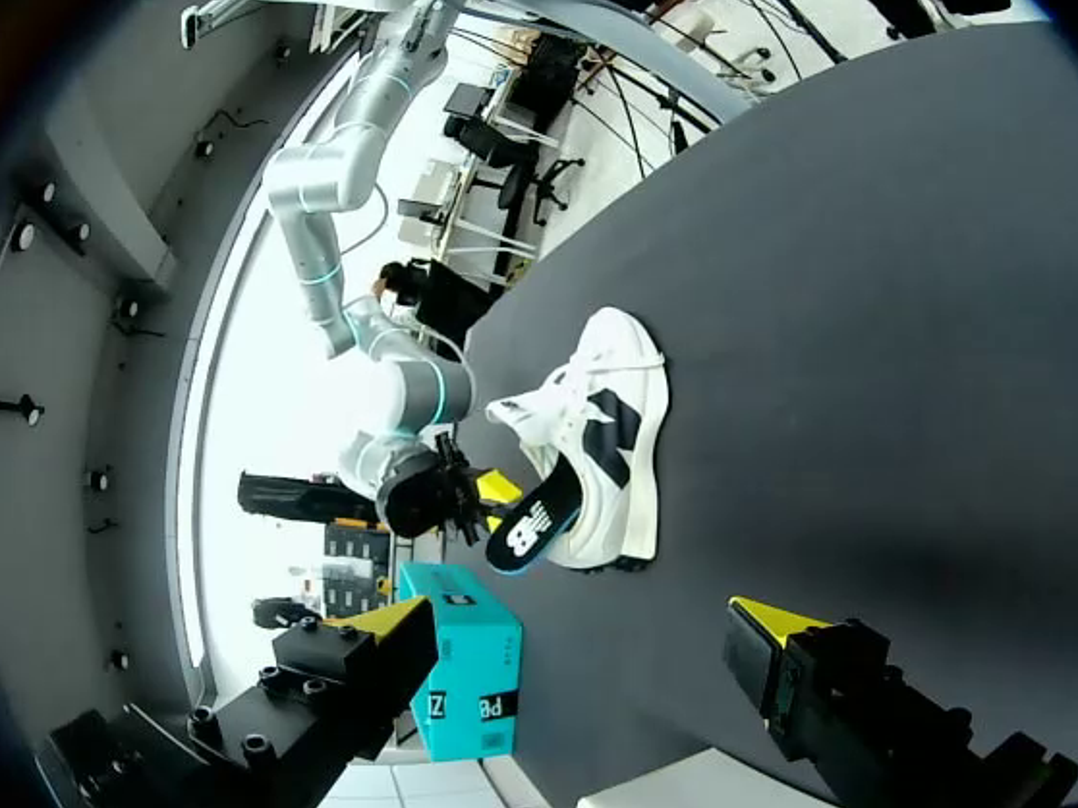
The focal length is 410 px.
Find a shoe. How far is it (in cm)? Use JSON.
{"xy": [588, 426], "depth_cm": 38.2}
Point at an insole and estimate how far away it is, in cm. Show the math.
Position in the image: (549, 509)
Edge pixels: (493, 566), (577, 479)
Size in pixels = sqrt((577 - 493)**2 + (566 - 479)**2) = 121 px
True size ~ 11.6 cm
Depth = focal length * true size / size in pixels = 410 * 11.6 / 121 = 39.3 cm
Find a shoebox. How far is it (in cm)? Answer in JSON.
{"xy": [462, 706], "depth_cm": 55.9}
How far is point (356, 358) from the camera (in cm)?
294.5
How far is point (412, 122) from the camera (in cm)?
304.6
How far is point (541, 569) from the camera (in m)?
0.596
